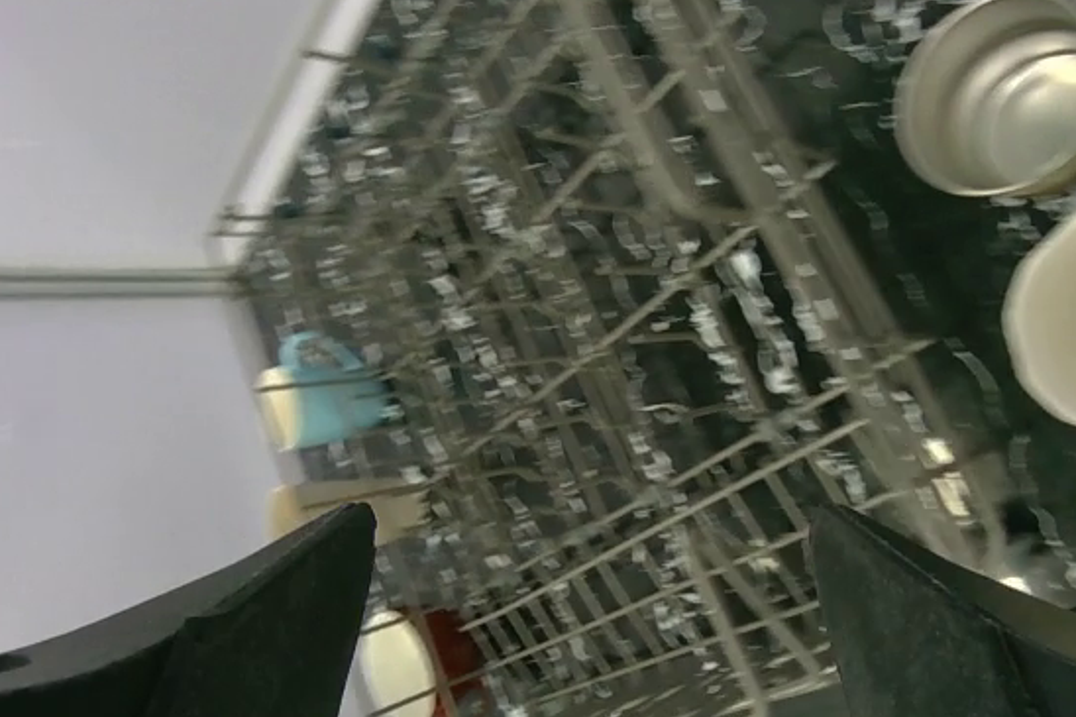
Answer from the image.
The true width of the light blue mug at (313,403) is 4.4 inches.
